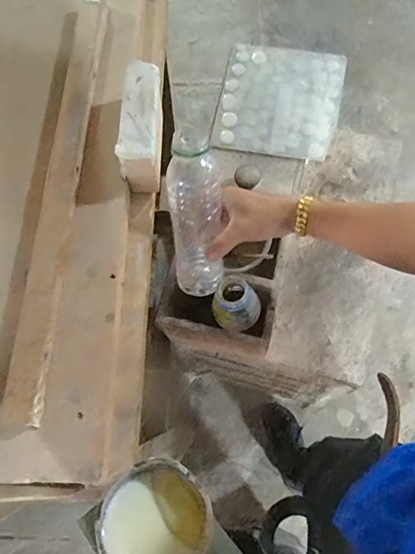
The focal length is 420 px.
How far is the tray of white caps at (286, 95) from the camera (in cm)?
67.1
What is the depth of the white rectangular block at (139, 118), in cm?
47.8
